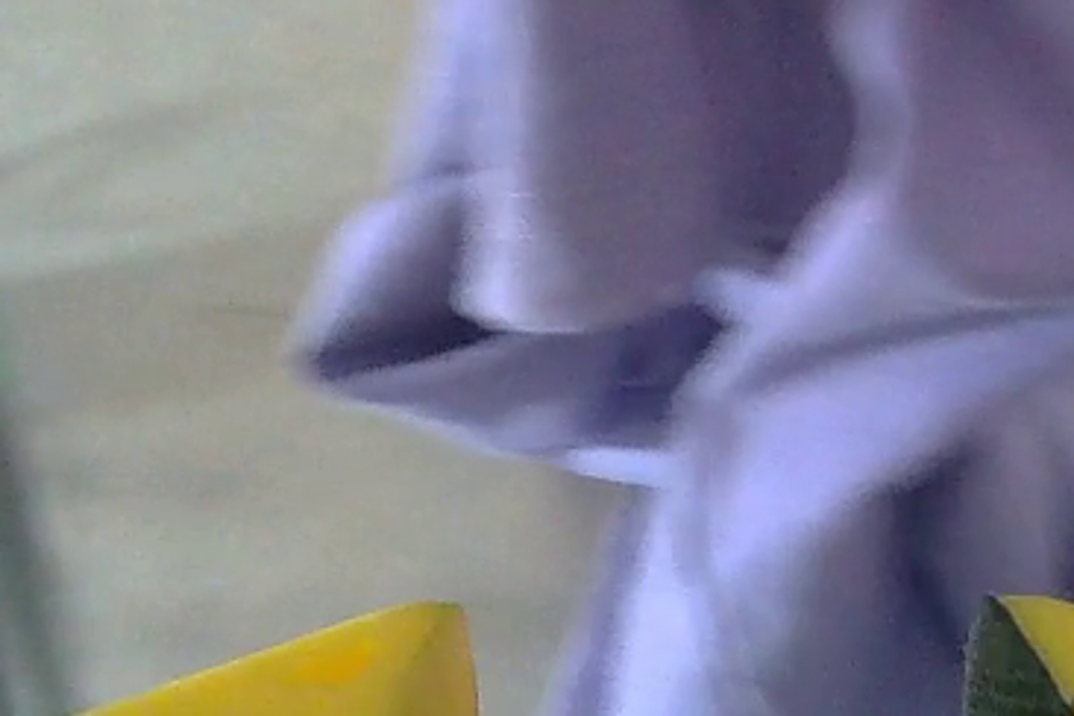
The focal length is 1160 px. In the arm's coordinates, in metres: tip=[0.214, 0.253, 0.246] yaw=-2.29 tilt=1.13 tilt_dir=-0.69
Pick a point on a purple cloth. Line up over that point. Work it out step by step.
Purple cloth: pixel (799, 180)
Spot straight below the gripper: below the picture
Offset right in the picture: about 0.009 m
Offset up in the picture: about 0.060 m
Picture right, in the arm's axes = (cos(yaw), sin(yaw)) = (cos(-2.29), sin(-2.29)) = (-0.659, -0.752)
Picture up, in the arm's axes = (-sin(yaw), cos(yaw)) = (0.752, -0.659)
Move = offset right * picture right + offset up * picture up = 0.009 * (-0.659, -0.752) + 0.060 * (0.752, -0.659) = (0.039, -0.046) m
New position = tip + move = (0.214, 0.253) + (0.039, -0.046) = (0.253, 0.207) m
Length of the move = sqrt(0.039^2 + (-0.046)^2) = 0.060 m
Already lined up (within 0.02 m)? 0.060 >= 0.02, so no
